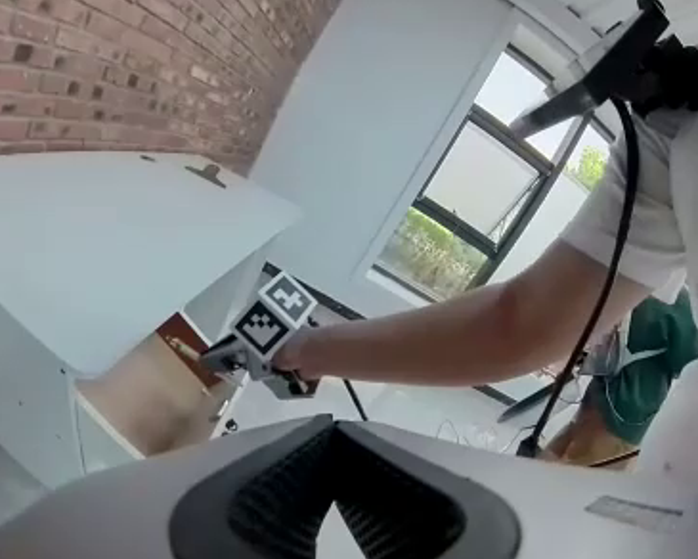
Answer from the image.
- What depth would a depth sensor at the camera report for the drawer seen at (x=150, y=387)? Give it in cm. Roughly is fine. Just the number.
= 50
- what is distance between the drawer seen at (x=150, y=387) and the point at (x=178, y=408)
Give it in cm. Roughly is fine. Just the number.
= 8
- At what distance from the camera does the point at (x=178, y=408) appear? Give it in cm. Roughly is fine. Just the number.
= 52
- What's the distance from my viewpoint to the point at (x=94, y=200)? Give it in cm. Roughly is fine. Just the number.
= 47
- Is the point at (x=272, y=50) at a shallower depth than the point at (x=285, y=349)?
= No.
